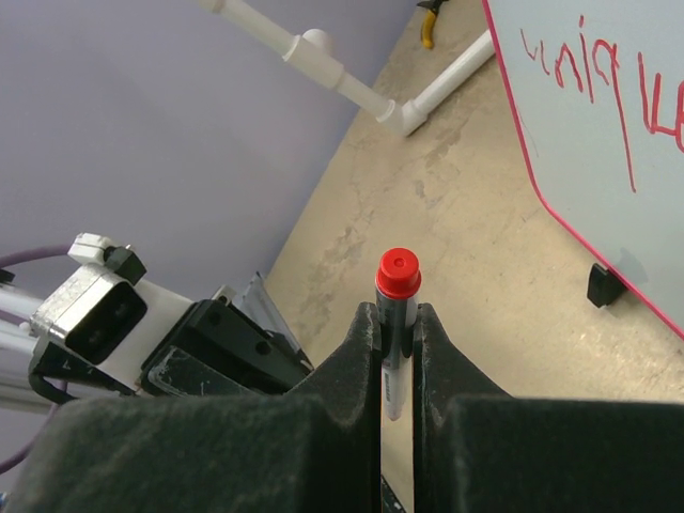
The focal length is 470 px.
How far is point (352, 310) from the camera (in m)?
0.574
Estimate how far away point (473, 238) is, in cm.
45.8
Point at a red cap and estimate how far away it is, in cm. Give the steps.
Position in the image: (400, 266)
Opposite edges: (398, 248), (398, 298)
Span in pixels = 298 - 248 = 50 px
True span ≈ 1.3 cm
Depth = focal length * true span / span in pixels = 470 * 1.3 / 50 = 12.2 cm
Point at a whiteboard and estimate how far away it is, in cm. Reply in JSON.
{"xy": [680, 96], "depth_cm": 16.7}
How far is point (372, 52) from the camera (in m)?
0.792
